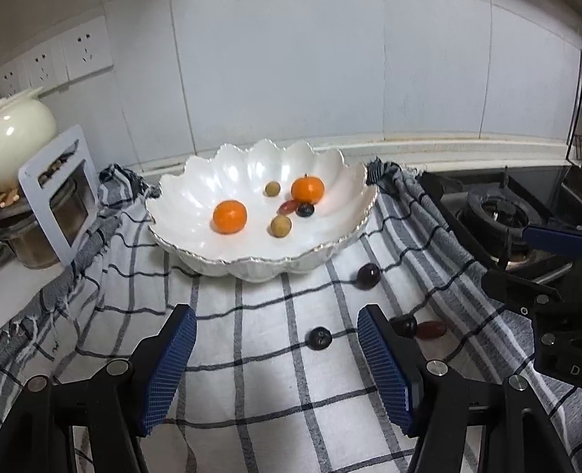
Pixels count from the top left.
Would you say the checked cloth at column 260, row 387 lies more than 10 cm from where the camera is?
Yes.
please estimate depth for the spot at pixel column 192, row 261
Around 27.2 cm.
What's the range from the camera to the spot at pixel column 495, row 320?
Around 23.9 cm.
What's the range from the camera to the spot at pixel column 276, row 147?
Around 46.9 cm.
